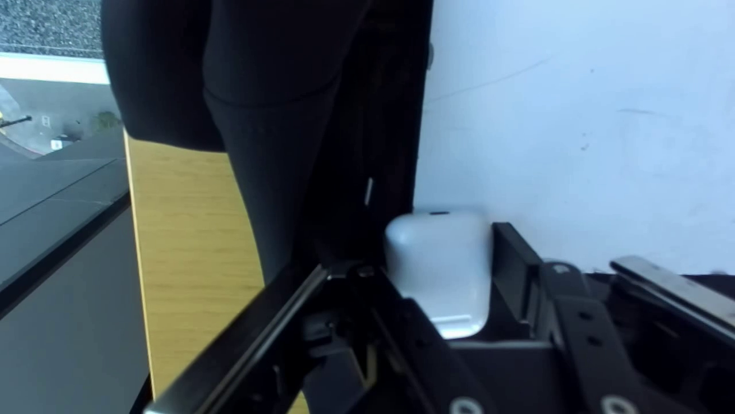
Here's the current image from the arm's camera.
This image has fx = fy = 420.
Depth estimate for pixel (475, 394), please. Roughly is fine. around 3 inches
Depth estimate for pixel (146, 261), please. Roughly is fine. around 8 inches
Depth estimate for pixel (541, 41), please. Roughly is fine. around 6 inches
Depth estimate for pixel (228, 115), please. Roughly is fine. around 4 inches
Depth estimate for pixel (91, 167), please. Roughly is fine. around 31 inches
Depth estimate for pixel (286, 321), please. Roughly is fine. around 4 inches
